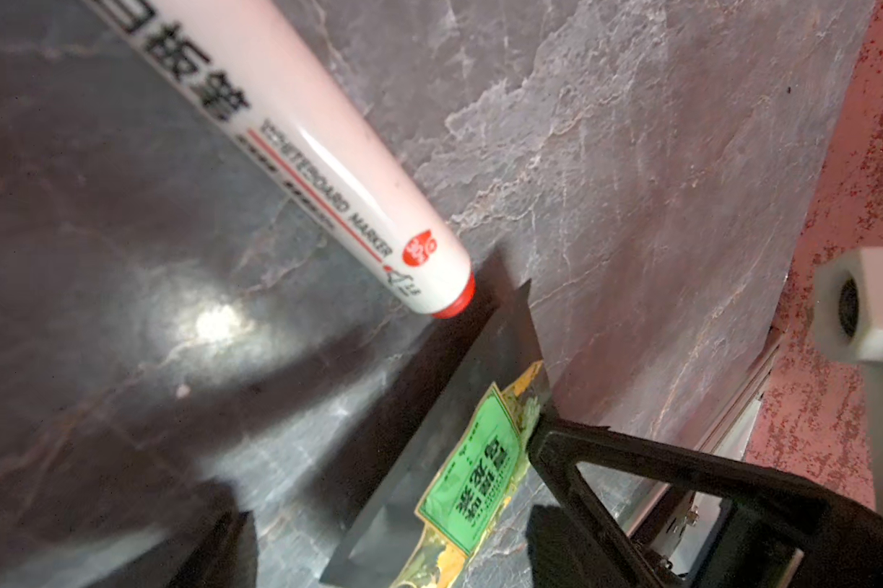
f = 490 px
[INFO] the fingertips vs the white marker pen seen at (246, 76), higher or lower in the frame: Lower.
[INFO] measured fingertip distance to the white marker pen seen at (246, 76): 8.2 centimetres.
